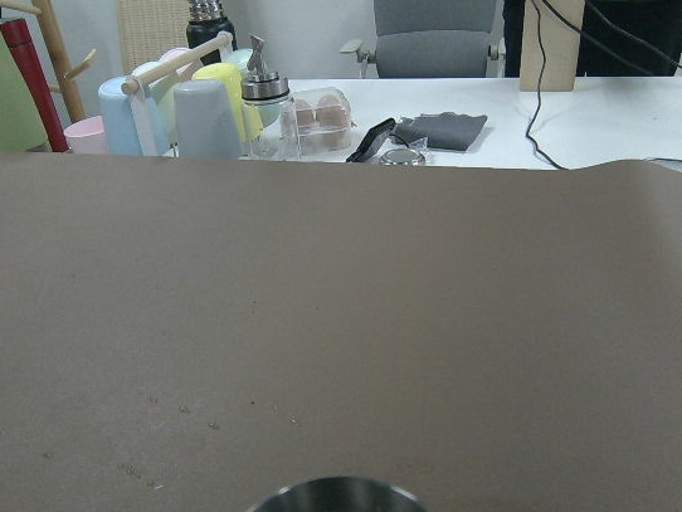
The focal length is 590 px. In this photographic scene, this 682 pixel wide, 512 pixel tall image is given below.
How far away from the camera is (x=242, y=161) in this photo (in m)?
0.601

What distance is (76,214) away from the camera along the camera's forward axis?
52.5 centimetres

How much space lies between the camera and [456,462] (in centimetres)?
26.3

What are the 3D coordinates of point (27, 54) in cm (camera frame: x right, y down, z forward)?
(-41.4, -26.5, 77.7)

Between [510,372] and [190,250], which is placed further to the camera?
[190,250]

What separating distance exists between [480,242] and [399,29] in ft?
6.422

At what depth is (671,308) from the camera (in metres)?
0.342

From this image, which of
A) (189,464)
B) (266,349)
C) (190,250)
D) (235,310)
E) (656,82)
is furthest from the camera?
(656,82)

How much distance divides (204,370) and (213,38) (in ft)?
2.128

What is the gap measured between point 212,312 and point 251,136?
0.315m

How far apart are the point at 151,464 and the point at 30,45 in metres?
0.713

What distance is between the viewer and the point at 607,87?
1.054 metres

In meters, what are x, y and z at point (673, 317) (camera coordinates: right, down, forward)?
(0.191, 0.035, 0.335)

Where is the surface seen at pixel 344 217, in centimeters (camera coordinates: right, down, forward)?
(0.3, -3.2, 47.9)

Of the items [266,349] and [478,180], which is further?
[478,180]

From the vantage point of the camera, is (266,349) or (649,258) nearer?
(266,349)

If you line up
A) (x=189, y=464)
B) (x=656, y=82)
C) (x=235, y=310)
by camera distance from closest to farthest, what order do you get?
(x=189, y=464) → (x=235, y=310) → (x=656, y=82)

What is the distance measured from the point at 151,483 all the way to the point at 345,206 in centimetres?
28.6

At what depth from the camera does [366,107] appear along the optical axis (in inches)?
42.26

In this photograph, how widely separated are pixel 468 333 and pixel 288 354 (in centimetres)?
10.5

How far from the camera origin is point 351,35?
2.420 meters

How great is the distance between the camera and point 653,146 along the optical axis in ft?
2.666

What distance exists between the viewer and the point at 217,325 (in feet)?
1.204
